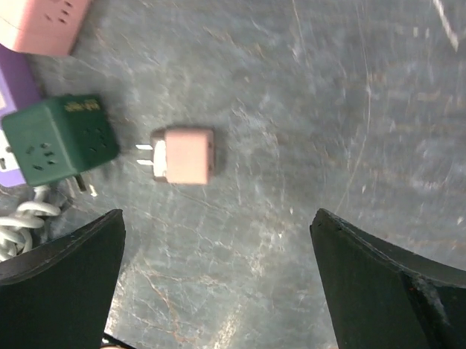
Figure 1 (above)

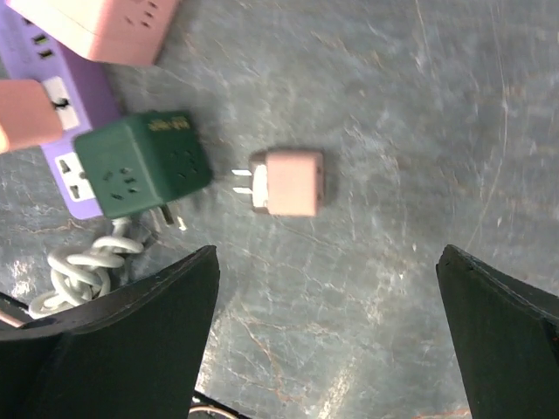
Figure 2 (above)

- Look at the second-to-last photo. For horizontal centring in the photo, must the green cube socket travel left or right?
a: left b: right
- b
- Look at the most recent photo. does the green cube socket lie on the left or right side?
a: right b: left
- b
